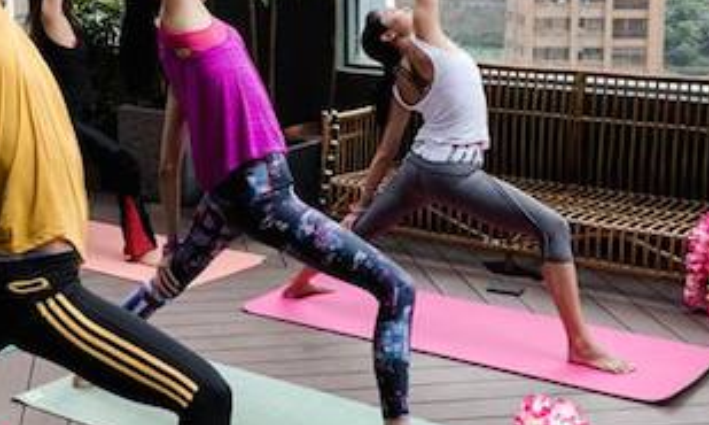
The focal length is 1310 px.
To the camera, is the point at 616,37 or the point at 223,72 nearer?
the point at 223,72

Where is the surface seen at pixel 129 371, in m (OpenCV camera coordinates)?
(-0.47, 0.33, 2.76)

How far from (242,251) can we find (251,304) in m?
0.94

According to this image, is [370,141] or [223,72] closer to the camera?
[223,72]

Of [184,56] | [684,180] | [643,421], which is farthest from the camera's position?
[684,180]

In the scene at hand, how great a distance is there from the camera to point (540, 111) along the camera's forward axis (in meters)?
6.27

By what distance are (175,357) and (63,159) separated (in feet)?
1.66

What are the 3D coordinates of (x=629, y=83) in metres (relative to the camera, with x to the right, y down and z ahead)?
(1.27, -0.59, 6.10)

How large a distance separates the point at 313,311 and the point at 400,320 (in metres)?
1.62

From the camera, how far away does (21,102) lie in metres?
2.79

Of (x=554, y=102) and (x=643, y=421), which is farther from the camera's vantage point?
(x=554, y=102)

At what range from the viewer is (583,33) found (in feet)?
21.0

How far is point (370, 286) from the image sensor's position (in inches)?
144

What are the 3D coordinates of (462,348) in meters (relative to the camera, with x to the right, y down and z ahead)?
(0.39, 0.49, 4.83)

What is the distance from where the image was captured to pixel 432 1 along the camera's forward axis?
14.3 feet

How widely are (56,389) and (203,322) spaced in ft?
2.97

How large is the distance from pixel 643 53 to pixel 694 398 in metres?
2.34

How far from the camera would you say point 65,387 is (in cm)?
438

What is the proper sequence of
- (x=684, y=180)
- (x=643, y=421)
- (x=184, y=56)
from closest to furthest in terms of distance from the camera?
(x=184, y=56) < (x=643, y=421) < (x=684, y=180)

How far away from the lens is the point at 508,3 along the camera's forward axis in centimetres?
663

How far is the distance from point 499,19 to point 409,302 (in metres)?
3.31

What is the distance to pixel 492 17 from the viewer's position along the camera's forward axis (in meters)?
6.70

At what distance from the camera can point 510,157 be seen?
638 centimetres
